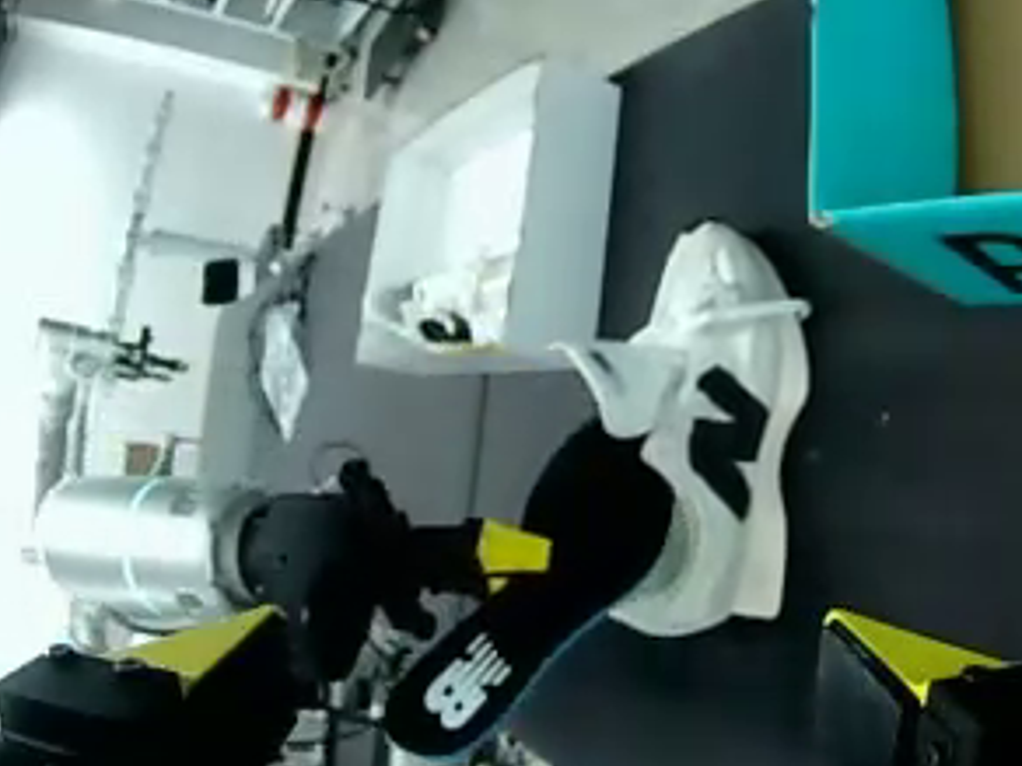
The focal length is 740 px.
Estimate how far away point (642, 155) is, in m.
0.679
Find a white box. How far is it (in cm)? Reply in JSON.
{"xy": [463, 187], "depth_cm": 97.4}
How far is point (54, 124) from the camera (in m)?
3.965
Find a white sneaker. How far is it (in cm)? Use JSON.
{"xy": [712, 379], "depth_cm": 46.4}
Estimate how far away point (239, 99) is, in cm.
470.5
